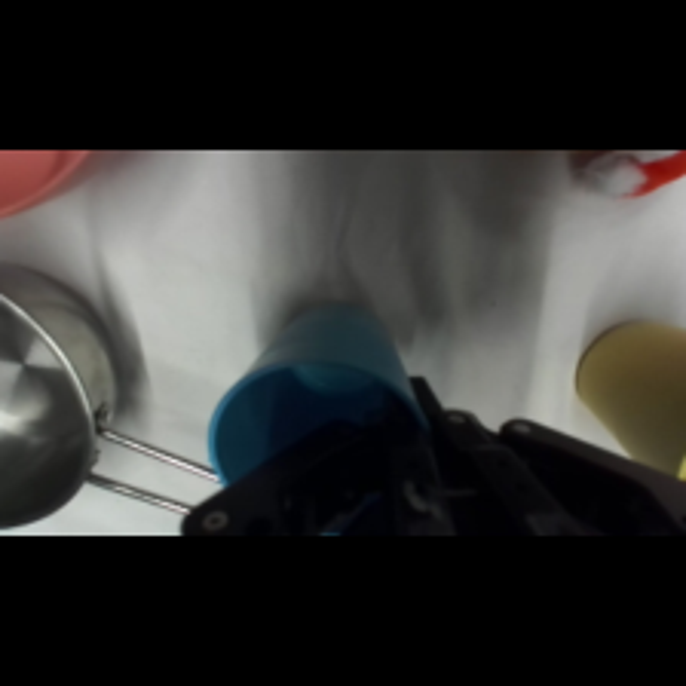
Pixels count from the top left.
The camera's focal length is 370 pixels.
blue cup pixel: (x=313, y=390)
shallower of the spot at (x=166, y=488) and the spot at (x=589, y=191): the spot at (x=589, y=191)
